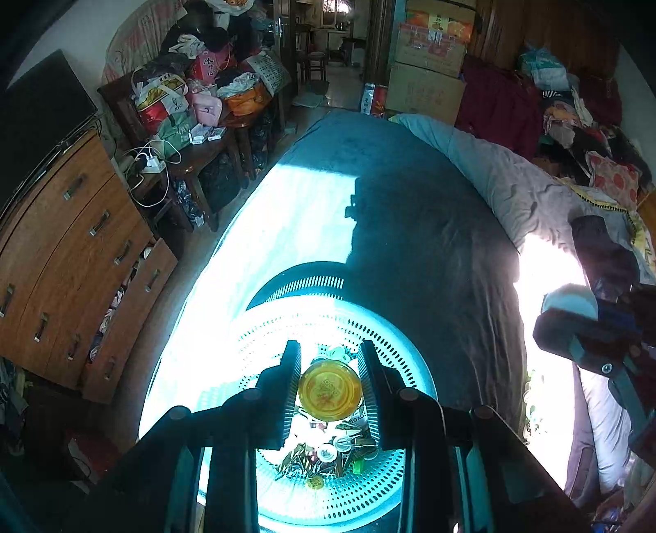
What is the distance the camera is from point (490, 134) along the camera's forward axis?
1092 mm

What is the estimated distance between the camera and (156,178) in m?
0.849

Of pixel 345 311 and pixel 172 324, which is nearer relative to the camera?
pixel 345 311

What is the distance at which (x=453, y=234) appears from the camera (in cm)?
62.1

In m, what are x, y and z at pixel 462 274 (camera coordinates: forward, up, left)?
(0.556, 0.014, -0.333)

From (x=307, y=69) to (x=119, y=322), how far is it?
3.591 metres

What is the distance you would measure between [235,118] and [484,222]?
4.377 ft

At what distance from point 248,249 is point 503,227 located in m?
0.764

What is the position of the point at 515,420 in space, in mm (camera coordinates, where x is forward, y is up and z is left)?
(372, -312, -417)

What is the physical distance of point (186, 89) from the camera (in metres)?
0.835

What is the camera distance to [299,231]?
1.964 feet

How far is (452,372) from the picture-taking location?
0.437 meters

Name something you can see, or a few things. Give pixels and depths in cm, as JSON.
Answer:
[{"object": "bed", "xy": [410, 205], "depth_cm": 66.8}, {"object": "cluttered side table", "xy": [194, 156], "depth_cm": 95.6}, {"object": "grey quilt", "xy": [513, 193], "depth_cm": 63.1}, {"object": "round amber-yellow lid-like disc", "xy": [330, 390], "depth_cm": 10.4}, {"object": "pale perforated basket", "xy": [267, 328], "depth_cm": 39.0}]

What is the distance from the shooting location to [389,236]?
1.982 feet

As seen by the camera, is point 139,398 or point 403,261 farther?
point 139,398

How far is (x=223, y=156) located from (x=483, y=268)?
4.310ft

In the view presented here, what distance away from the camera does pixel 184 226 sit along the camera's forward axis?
1190mm

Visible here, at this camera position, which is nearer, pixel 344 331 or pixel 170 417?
pixel 170 417
